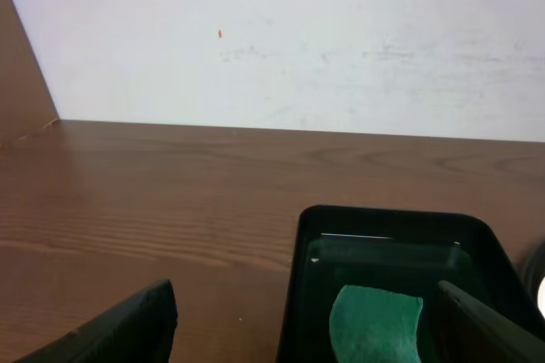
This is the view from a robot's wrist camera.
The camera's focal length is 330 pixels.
Determine how far the end effector tips are from the sponge. Round it. Reply in plain English.
The sponge is 16 centimetres away.
